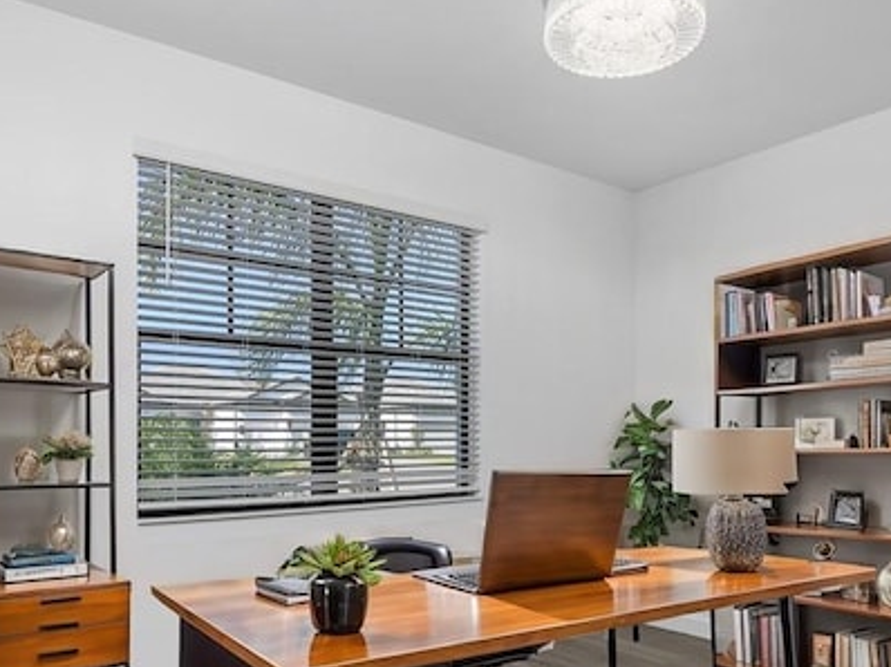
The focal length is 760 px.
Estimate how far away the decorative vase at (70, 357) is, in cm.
268.8
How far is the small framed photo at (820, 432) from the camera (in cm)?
383.8
